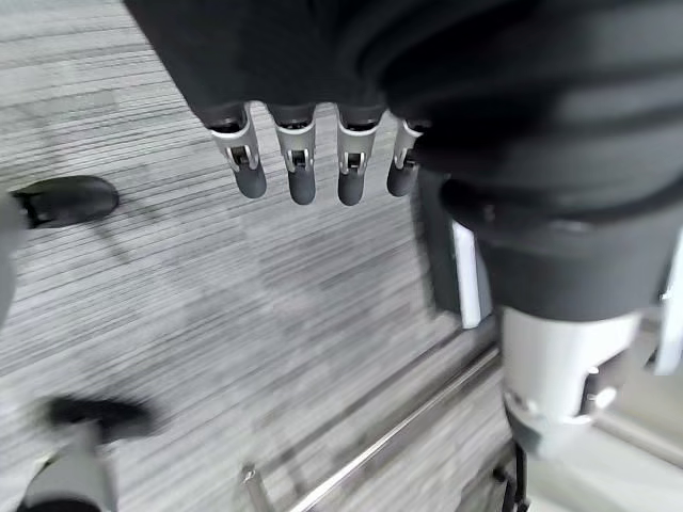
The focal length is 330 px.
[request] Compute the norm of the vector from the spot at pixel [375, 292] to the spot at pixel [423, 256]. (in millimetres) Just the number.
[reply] 187
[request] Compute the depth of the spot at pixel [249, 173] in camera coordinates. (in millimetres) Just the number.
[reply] 143
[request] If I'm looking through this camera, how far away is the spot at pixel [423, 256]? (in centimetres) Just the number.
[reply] 95.4
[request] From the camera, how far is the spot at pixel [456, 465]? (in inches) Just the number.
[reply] 51.5
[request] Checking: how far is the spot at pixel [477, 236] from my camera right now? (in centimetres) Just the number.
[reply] 6.5
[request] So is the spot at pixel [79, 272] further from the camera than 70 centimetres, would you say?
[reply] No
